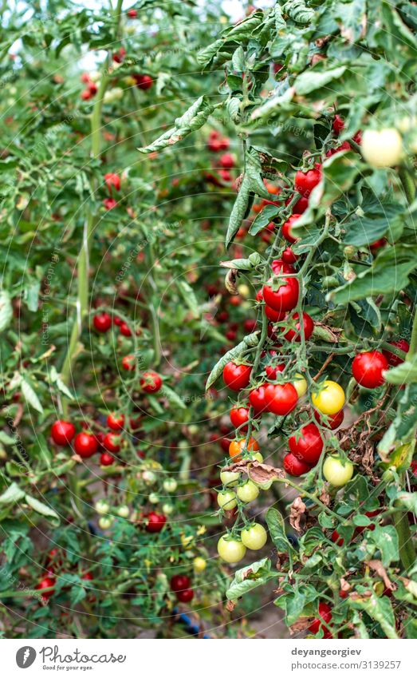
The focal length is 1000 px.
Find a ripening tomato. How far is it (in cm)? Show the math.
Position in the image: (307, 444)
Edge pixels: (306, 462), (307, 424)
Apparent span = sqrt((307 - 306)^2 + (462 - 424)^2) = 38 px
Physical span: about 4.0 cm
Depth = focal length * physical span / apparent span = 1000 * 4.0 / 38 = 105.3 cm
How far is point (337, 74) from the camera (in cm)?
87.2
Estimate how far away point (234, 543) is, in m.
1.067
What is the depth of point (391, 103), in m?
0.886
